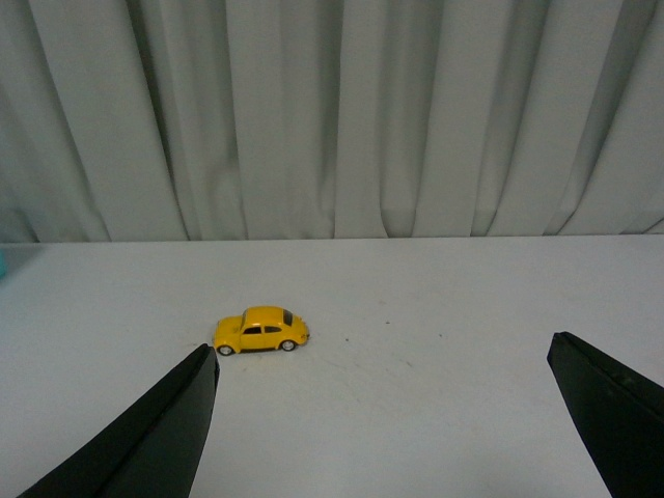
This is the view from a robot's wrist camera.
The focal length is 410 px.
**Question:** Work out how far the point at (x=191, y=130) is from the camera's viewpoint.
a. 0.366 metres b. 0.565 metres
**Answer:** b. 0.565 metres

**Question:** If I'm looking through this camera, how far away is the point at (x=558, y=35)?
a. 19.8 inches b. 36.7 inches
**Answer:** a. 19.8 inches

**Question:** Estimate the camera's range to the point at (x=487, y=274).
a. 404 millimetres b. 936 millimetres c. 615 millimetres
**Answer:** c. 615 millimetres

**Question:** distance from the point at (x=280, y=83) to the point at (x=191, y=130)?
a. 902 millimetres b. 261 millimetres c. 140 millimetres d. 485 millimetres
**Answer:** c. 140 millimetres

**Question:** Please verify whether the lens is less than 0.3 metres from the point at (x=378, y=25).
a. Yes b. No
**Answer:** b. No

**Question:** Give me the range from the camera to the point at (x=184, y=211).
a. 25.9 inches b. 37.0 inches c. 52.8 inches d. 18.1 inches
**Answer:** a. 25.9 inches

